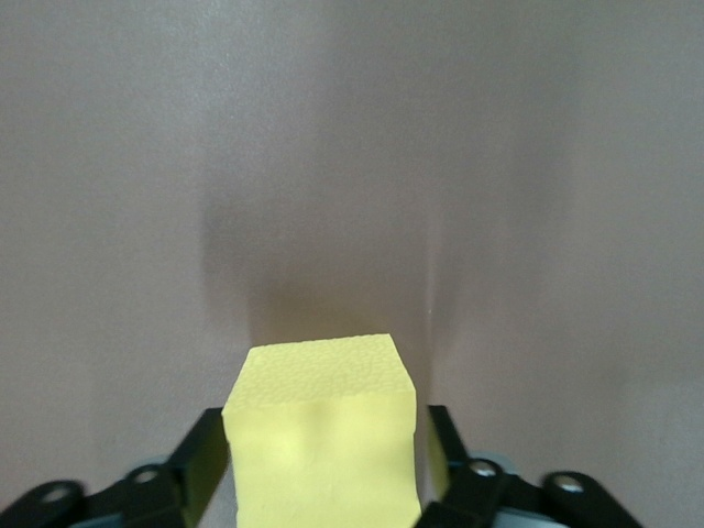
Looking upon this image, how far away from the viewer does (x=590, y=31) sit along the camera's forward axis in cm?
17.4

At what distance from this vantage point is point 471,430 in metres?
0.198

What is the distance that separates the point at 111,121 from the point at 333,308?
0.381 feet

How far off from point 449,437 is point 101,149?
166 millimetres

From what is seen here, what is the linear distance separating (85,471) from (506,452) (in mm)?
192

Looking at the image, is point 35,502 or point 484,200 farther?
point 484,200

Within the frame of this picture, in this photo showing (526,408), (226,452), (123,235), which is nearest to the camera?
(226,452)

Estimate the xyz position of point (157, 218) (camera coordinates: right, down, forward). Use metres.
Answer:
(-0.080, -0.019, 0.172)

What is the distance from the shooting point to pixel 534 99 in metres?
0.177

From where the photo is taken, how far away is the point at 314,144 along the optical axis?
17.3 centimetres

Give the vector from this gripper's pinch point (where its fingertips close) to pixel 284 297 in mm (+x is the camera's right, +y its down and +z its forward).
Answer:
(-19, -46, 18)

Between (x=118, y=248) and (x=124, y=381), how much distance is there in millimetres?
58

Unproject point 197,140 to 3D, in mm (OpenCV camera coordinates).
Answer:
(-63, -50, 169)

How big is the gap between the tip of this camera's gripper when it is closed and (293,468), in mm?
38

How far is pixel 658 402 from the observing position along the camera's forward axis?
20.2 cm

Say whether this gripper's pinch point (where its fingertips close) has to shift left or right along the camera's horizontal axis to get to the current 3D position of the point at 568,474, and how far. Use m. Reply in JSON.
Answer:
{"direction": "right", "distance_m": 0.063}

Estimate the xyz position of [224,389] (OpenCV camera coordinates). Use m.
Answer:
(-0.057, 0.054, 0.186)

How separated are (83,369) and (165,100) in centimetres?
11.7

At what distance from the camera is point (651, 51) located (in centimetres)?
17.7

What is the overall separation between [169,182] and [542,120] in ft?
0.513

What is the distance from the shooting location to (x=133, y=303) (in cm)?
17.7

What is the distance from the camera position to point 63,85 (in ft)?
0.534

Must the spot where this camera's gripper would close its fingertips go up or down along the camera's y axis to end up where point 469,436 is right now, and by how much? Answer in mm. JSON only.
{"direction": "down", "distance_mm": 20}

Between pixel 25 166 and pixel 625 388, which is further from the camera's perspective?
pixel 625 388

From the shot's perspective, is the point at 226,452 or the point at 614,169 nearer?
the point at 226,452

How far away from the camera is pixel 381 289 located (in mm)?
185

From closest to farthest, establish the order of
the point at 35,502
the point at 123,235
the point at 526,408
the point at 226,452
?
the point at 35,502 < the point at 226,452 < the point at 123,235 < the point at 526,408
